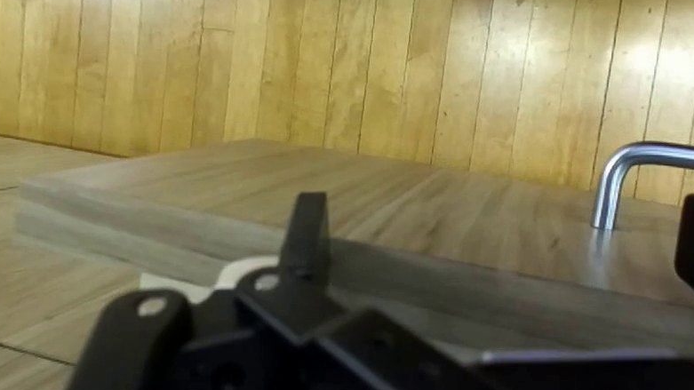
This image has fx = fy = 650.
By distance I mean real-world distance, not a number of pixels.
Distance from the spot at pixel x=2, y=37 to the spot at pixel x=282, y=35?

0.533 meters

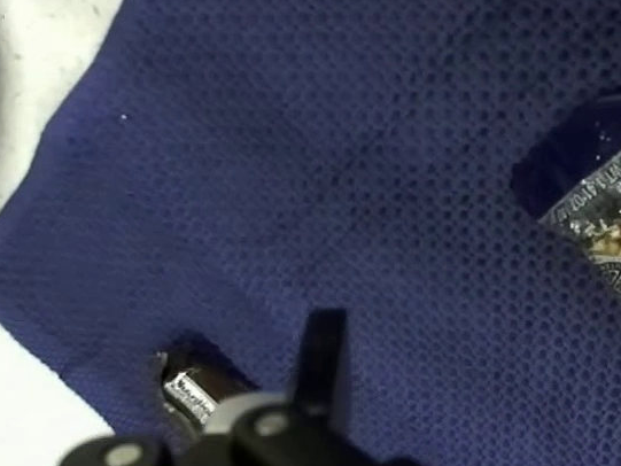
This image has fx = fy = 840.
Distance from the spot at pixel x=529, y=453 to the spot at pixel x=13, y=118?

0.216 meters

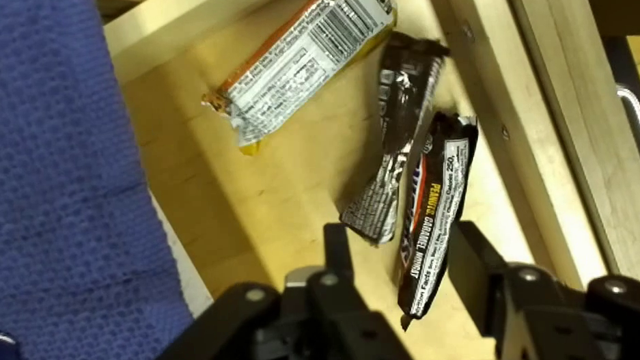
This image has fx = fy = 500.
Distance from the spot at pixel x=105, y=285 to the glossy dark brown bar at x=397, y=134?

0.172 meters

